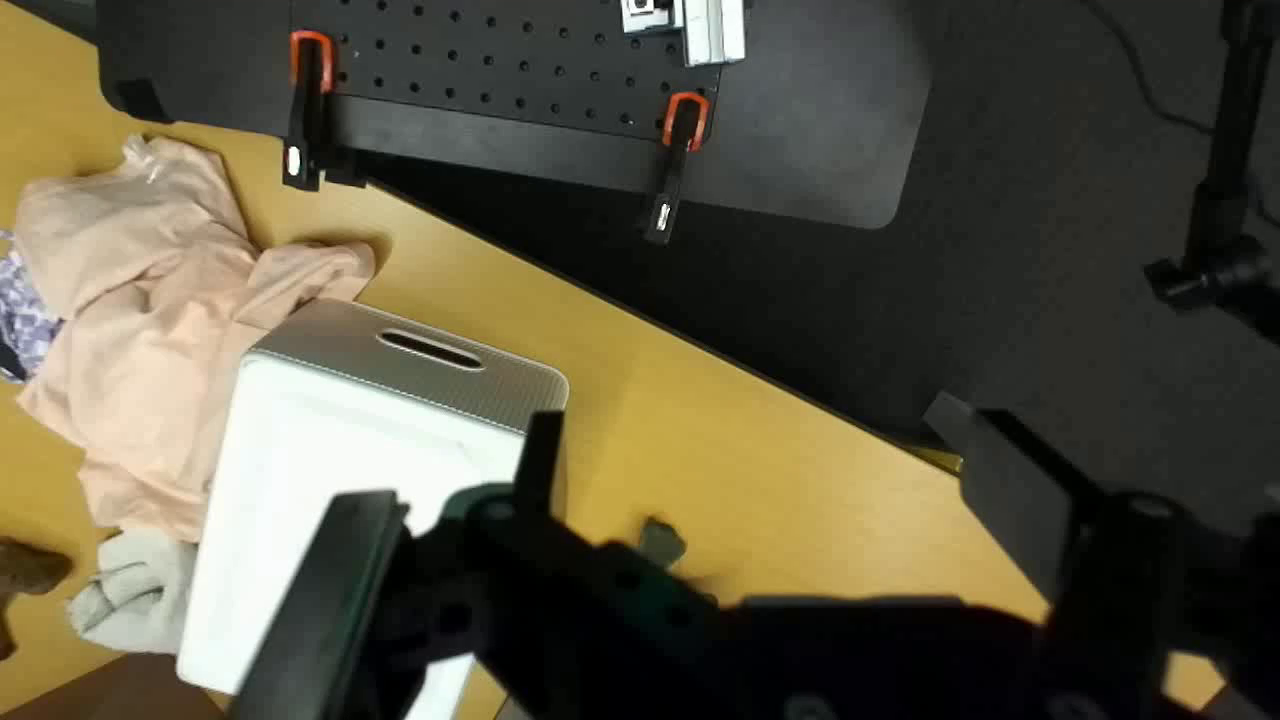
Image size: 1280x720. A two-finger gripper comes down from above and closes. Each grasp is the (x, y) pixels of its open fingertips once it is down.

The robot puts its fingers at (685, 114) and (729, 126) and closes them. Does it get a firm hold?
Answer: No

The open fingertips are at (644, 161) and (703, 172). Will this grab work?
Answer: Yes

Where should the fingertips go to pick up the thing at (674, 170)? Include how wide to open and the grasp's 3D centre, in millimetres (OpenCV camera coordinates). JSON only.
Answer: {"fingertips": [[652, 162], [695, 172]], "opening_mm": 33, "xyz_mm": [26, -142, 541]}

